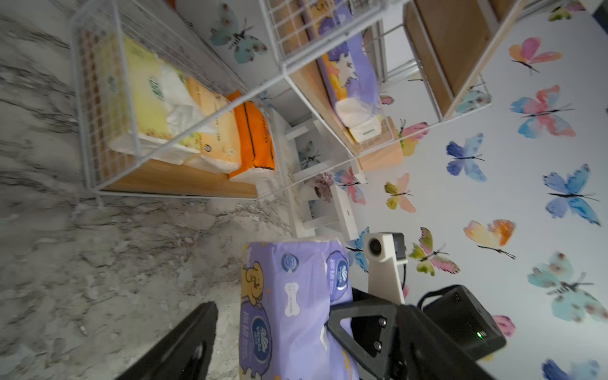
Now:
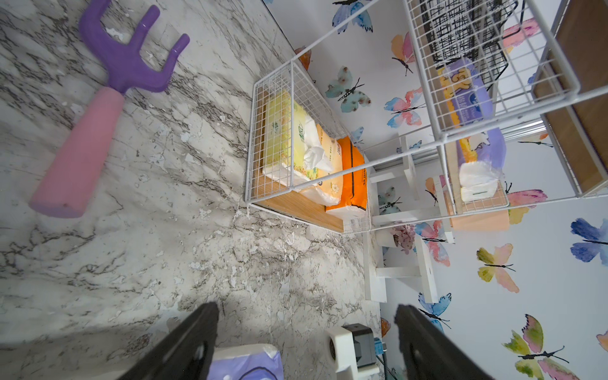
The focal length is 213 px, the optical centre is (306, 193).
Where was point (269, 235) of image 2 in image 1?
[147, 223]
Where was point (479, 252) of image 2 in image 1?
[386, 186]
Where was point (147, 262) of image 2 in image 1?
out of view
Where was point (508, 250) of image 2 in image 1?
[406, 179]
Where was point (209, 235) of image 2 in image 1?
[24, 249]
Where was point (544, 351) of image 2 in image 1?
[433, 251]
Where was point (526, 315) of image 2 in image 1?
[421, 228]
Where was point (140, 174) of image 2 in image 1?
out of view
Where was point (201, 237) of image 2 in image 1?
[6, 254]
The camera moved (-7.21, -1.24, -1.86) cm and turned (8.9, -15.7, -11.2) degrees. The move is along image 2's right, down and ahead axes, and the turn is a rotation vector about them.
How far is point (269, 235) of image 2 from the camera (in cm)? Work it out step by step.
Match in image 1: (147, 223)
Lens distortion: small
With the camera's turn undone = (147, 223) rotated by (-8.9, 15.7, 11.2) degrees = (216, 228)
Disparity in x = 216 - 269 = -53 px
Pixels from centre = 216 - 306 = -90 px
Depth = (focal length * move right - pixels from centre * move ahead) / disparity = (213 * (-7.21) - (-90) * (-1.86)) / (-53) = (-1535.73 - 167.4) / (-53) = -1703.13 / (-53) = 32.1 cm
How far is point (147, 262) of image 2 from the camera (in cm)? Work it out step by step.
Match in image 1: out of view, so can't triangulate
Depth by eye ≈ 19.0 cm
